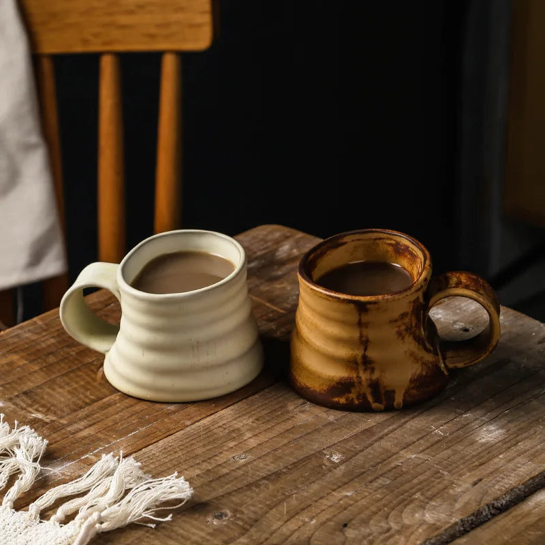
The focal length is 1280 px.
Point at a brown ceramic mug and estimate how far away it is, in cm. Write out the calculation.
Position in the image: (380, 327)
Endpoints: (292, 345), (499, 304)
Size in pixels = sqrt((499 - 292)^2 + (345 - 304)^2) = 211 px
Physical size: about 12.8 cm
Distance from the camera = focal length * physical size / size in pixels = 1280 * 12.8 / 211 = 77.6 cm
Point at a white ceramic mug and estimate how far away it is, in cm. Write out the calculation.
Position in the image: (170, 325)
Endpoints: (61, 303), (259, 341)
Size in pixels = sqrt((259 - 61)^2 + (341 - 303)^2) = 202 px
Physical size: about 12.6 cm
Distance from the camera = focal length * physical size / size in pixels = 1280 * 12.6 / 202 = 79.8 cm
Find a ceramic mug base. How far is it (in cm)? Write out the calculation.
Position in the image: (179, 386)
Endpoints: (114, 386), (259, 371)
Size in pixels = sqrt((259 - 114)^2 + (386 - 371)^2) = 146 px
Physical size: about 9.3 cm
Distance from the camera = focal length * physical size / size in pixels = 1280 * 9.3 / 146 = 81.5 cm
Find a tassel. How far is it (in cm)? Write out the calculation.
Position in the image: (104, 491)
Endpoints: (51, 521), (139, 468)
Size in pixels = sqrt((139 - 51)^2 + (521 - 468)^2) = 103 px
Physical size: about 5.8 cm
Distance from the camera = focal length * physical size / size in pixels = 1280 * 5.8 / 103 = 72.1 cm
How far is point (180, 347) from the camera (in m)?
0.791
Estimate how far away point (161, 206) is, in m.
1.033
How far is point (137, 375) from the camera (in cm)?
80.5
